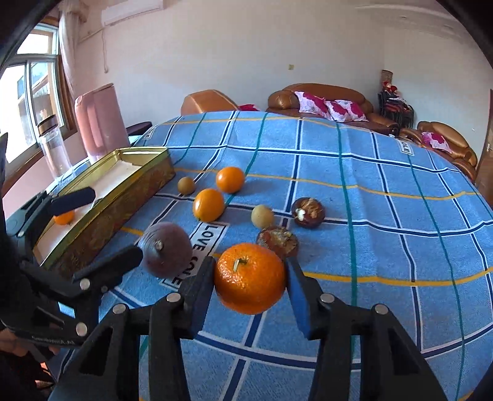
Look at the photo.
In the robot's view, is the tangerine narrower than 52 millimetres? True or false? True.
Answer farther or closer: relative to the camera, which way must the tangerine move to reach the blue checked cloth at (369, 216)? Farther.
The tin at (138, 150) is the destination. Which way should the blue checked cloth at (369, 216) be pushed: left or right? Left.
